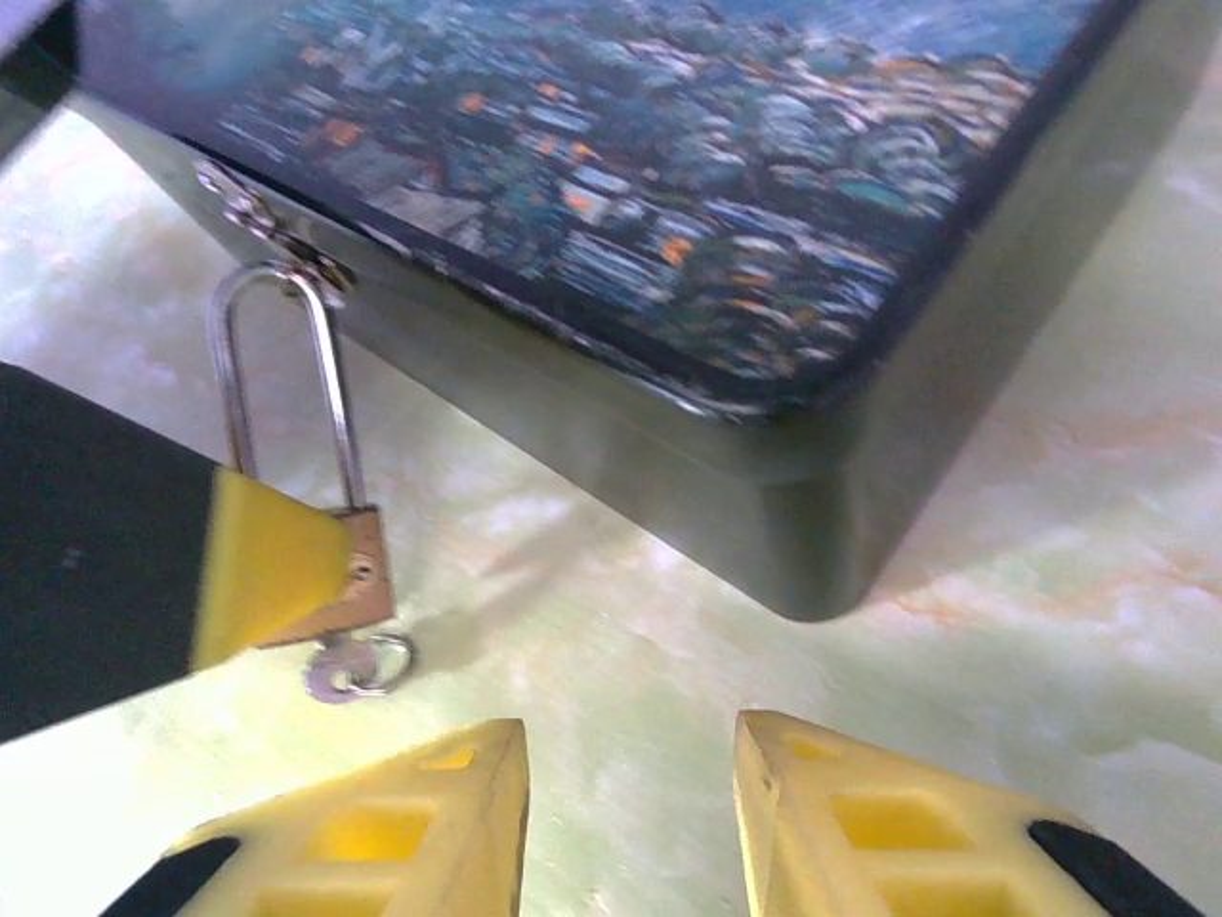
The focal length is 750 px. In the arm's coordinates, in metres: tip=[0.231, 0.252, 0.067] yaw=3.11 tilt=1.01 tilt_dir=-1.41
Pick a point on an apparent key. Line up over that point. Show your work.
Apparent key: pixel (356, 665)
Spot straight below the gripper: (716, 801)
Gap right in the picture ≈ -0.081 m
Gap up in the picture ≈ 0.031 m
Picture right, in the arm's axes = (cos(yaw), sin(yaw)) = (cos(3.11), sin(3.11)) = (-1.000, 0.032)
Picture up, in the arm's axes = (-sin(yaw), cos(yaw)) = (-0.032, -1.000)
Move = gap right · picture right + gap up · picture up = -0.081 · (-1.000, 0.032) + 0.031 · (-0.032, -1.000) = (0.080, -0.034) m
Target = tip + move = (0.231, 0.252) + (0.080, -0.034) = (0.311, 0.218) m
Distance to move = √(0.080² + (-0.034)²) = 0.087 m
Lined up already (within 0.02 m)? 0.087 ≥ 0.02, so no
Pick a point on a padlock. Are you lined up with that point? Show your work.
Padlock: pixel (359, 566)
Spot straight below the gripper: (716, 801)
Gap right in the picture ≈ -0.070 m
Gap up in the picture ≈ 0.047 m
Picture right, in the arm's axes = (cos(yaw), sin(yaw)) = (cos(3.11), sin(3.11)) = (-1.000, 0.032)
Picture up, in the arm's axes = (-sin(yaw), cos(yaw)) = (-0.032, -1.000)
Move = gap right · picture right + gap up · picture up = -0.070 · (-1.000, 0.032) + 0.047 · (-0.032, -1.000) = (0.068, -0.049) m
Target = tip + move = (0.231, 0.252) + (0.068, -0.049) = (0.299, 0.203) m
Distance to move = √(0.068² + (-0.049)²) = 0.084 m
Lined up (within 0.02 m)? 0.084 ≥ 0.02, so no
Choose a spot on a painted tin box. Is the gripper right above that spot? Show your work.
Painted tin box: pixel (631, 211)
Spot straight below the gripper: (716, 801)
Gap right in the picture ≈ 0.011 m (measured parallel to the ground, though from here the point appears left of the landing spot)
Gap up in the picture ≈ 0.058 m
Picture right, in the arm's axes = (cos(yaw), sin(yaw)) = (cos(3.11), sin(3.11)) = (-1.000, 0.032)
Picture up, in the arm's axes = (-sin(yaw), cos(yaw)) = (-0.032, -1.000)
Move = gap right · picture right + gap up · picture up = 0.011 · (-1.000, 0.032) + 0.058 · (-0.032, -1.000) = (-0.013, -0.058) m
Target = tip + move = (0.231, 0.252) + (-0.013, -0.058) = (0.218, 0.194) m
Distance to move = √((-0.013)² + (-0.058)²) = 0.059 m
Lined up (within 0.02 m)? 0.059 ≥ 0.02, so no
